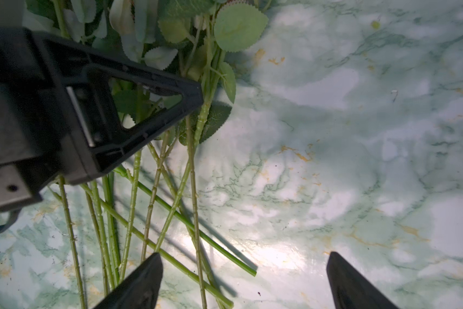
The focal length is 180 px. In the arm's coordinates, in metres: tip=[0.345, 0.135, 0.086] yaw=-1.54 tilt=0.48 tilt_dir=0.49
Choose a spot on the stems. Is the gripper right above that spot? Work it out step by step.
Stems: pixel (194, 197)
Spot straight below the gripper: (259, 214)
Gap right in the image ≈ -0.064 m
Gap up in the image ≈ 0.012 m
Image right, in the arm's axes = (cos(yaw), sin(yaw)) = (cos(-1.54), sin(-1.54)) = (0.031, -1.000)
Image up, in the arm's axes = (-sin(yaw), cos(yaw)) = (1.000, 0.031)
Move = gap right × image right + gap up × image up = -0.064 × (0.031, -1.000) + 0.012 × (1.000, 0.031) = (0.010, 0.064) m
Target = tip + move = (0.345, 0.135) + (0.010, 0.064) = (0.355, 0.199) m
Length of the move = √(0.010² + 0.064²) = 0.065 m
Lined up (within 0.02 m)? 0.065 ≥ 0.02, so no
